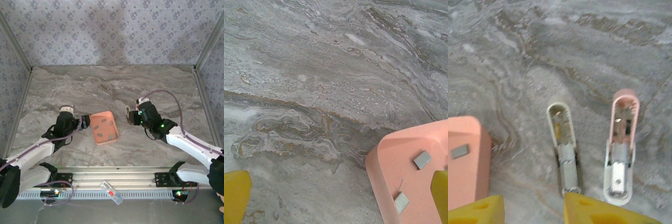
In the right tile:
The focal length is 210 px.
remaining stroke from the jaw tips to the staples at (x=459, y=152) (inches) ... 7
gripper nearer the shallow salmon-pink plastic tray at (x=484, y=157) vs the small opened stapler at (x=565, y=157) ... small opened stapler
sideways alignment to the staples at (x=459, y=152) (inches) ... left: 4
